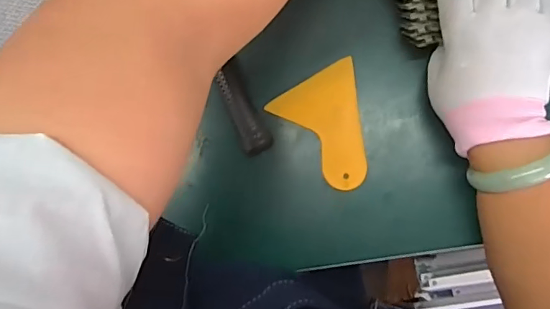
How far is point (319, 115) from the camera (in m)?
0.408
